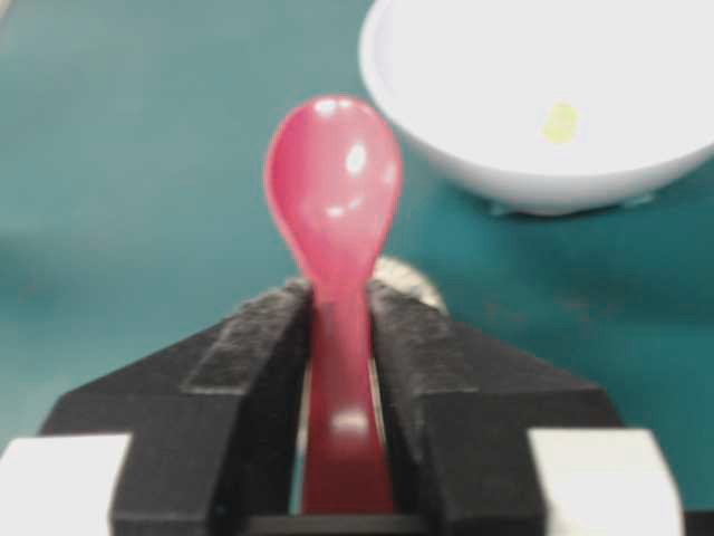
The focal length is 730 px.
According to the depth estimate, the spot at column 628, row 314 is 0.268 meters from the camera.
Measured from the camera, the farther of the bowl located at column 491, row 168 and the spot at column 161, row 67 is the spot at column 161, row 67.
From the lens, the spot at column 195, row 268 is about 0.311 meters away.
